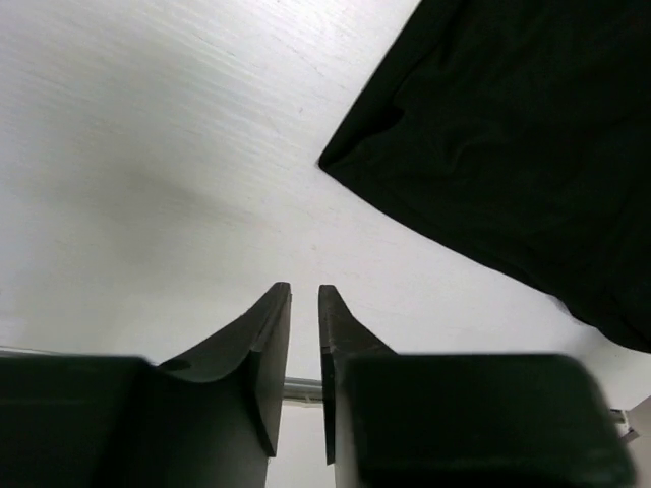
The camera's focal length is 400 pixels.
Query: How far into the scene is the point at <193, 223>, counting from the camera in mm? No need to be exact. Return JSON.
Result: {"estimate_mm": 236}
Query: Would the point at <521, 167> be more than 200 mm from the camera in this shot? Return JSON.
Result: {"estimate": true}
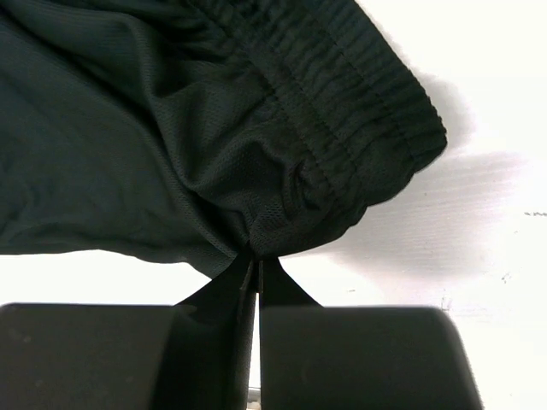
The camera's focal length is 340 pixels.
Query: How far into the scene is the point at <495, 389>, counting from the camera in mm? No need to be exact. Return JSON.
Result: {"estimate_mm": 201}
Query: Would the point at <125, 182> be more than 160 mm from the camera in this shot? Return JSON.
Result: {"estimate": true}
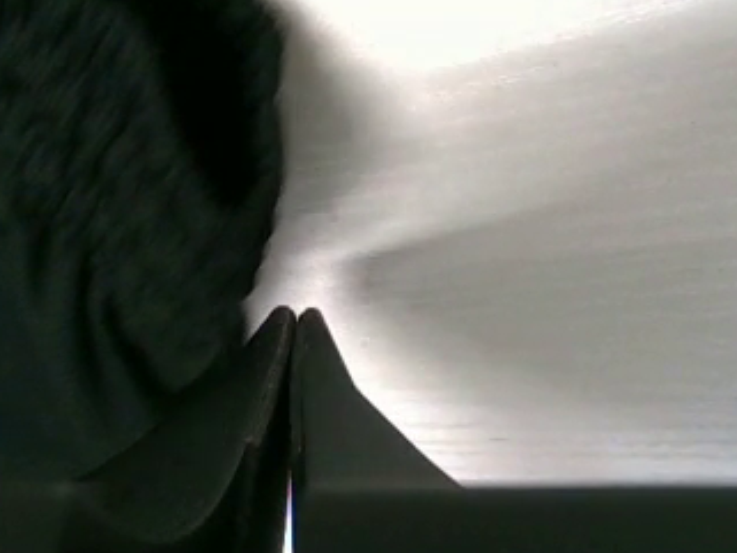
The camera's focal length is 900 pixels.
Query: How far into the scene is the point at <292, 95>, counting from the camera in mm? No need to be exact. Return JSON.
Result: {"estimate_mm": 143}
Query: Would the point at <540, 118> be more than 50 mm from the camera in this shot? Return JSON.
Result: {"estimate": true}
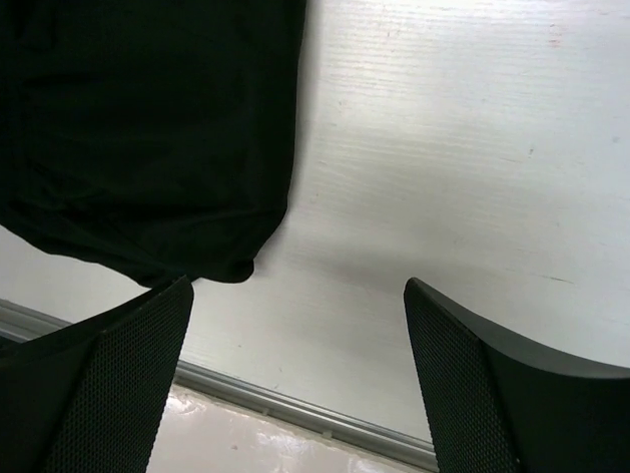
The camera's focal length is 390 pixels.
Query: How far into the scene is the point at <340, 365>, counting from the camera in mm? No need to be exact. Return JSON.
Result: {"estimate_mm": 295}
Query: Would the point at <216, 358> be more than 400 mm from the camera in this shot? Return JSON.
Result: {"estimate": false}
